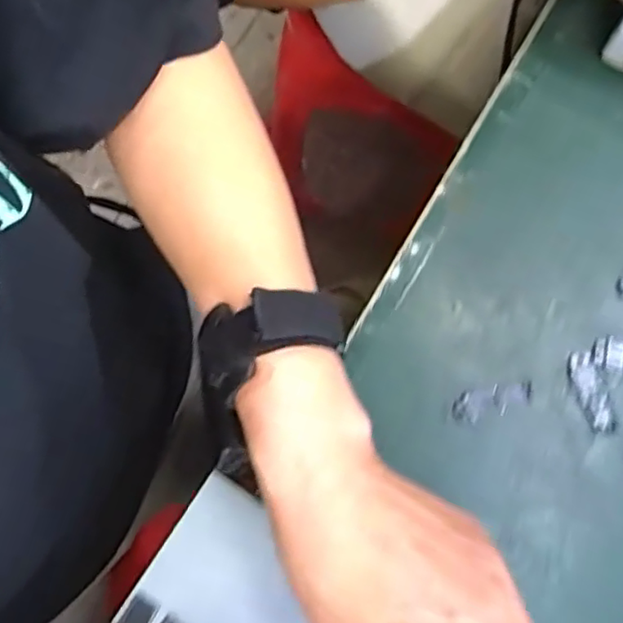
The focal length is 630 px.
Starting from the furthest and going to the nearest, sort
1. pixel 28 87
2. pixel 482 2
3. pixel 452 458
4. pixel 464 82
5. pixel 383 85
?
pixel 383 85, pixel 464 82, pixel 482 2, pixel 452 458, pixel 28 87

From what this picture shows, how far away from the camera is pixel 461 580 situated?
22.9 centimetres

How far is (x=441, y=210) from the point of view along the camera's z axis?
1.104 ft

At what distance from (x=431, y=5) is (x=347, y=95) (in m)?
0.197

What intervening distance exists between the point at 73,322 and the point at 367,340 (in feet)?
0.471

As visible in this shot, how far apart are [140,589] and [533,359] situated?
22.0 cm

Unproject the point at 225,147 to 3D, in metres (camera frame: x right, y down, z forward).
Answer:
(-0.038, -0.073, 0.277)

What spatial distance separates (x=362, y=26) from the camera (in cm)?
57.7

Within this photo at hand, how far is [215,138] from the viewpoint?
276mm

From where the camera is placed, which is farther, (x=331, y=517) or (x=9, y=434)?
(x=9, y=434)

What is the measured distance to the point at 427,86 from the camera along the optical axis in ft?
1.943

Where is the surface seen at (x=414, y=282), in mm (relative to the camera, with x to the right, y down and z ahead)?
(55, -15, 334)

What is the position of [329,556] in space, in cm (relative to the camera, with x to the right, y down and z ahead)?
(0.7, 8.8, 23.0)

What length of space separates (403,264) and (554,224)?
84mm

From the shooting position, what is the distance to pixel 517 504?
30.8 cm

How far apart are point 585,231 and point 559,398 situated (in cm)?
9.1

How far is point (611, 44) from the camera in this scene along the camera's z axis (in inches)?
13.24

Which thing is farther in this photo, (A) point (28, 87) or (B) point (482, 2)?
(B) point (482, 2)

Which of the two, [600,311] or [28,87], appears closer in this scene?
[28,87]

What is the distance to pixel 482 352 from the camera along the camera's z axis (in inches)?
12.63

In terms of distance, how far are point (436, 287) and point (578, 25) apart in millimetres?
177

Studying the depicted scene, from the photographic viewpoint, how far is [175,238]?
10.90 inches

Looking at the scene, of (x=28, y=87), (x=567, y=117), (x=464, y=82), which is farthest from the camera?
(x=464, y=82)
